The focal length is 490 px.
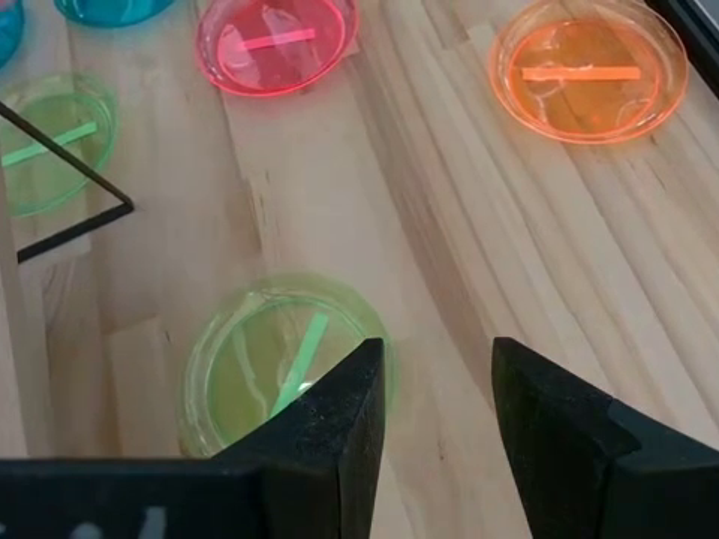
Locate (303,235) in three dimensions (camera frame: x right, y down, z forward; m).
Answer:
(-0.044, -0.027, 0.395)

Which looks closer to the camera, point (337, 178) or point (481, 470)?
point (481, 470)

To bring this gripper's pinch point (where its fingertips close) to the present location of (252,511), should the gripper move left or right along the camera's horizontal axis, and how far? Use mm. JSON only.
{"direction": "left", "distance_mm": 27}

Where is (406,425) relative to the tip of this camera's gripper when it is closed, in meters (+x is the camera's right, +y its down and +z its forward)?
(0.013, 0.087, 0.221)

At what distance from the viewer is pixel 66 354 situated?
1.297 ft

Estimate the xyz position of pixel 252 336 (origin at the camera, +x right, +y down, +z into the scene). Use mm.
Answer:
(-79, 50, 372)

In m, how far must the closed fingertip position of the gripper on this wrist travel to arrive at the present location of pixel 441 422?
0.237

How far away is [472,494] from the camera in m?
0.307

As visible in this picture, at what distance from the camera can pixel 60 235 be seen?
436 mm

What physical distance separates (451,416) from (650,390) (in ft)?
0.439

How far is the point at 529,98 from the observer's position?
0.403 m

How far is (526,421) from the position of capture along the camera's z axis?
8.3cm

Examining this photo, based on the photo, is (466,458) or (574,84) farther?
(574,84)

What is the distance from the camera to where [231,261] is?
0.398 meters

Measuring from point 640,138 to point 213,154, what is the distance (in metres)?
0.358

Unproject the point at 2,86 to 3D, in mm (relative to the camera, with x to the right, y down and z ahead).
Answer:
(-355, -183, 514)

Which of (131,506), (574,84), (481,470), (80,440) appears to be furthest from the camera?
(574,84)

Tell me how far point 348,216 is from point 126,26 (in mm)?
330

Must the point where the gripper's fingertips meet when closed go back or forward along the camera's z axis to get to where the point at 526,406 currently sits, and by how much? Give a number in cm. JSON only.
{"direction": "back", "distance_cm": 2.5}

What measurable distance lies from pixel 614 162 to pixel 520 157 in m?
0.073

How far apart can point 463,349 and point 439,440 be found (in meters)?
0.064

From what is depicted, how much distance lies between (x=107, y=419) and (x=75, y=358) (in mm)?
59

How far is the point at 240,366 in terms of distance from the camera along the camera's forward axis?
14.39 inches

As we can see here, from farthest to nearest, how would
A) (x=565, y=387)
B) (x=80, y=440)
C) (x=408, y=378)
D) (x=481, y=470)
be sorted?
(x=80, y=440)
(x=408, y=378)
(x=481, y=470)
(x=565, y=387)

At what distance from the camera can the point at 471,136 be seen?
400 millimetres

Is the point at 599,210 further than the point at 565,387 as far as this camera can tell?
Yes

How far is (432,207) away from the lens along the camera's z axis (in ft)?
1.258
